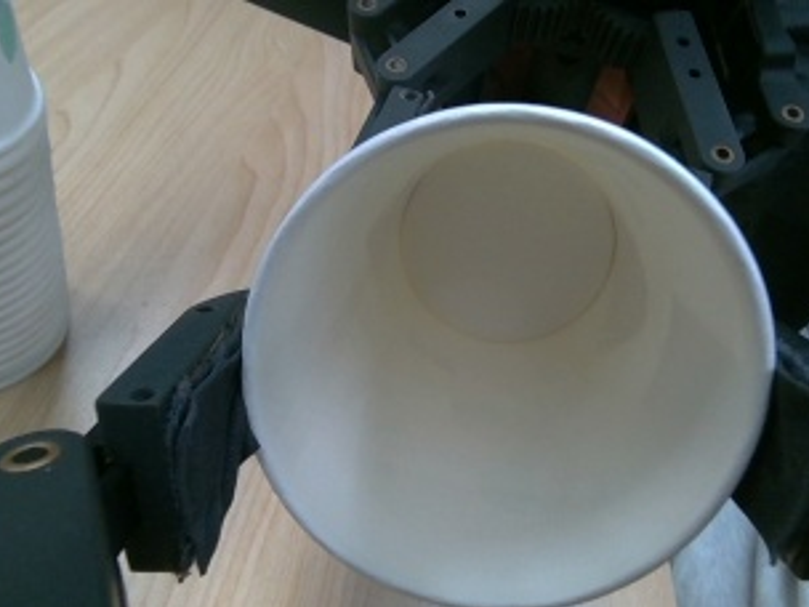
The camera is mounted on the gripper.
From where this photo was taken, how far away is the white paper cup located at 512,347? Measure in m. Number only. 0.144
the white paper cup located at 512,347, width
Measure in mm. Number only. 69
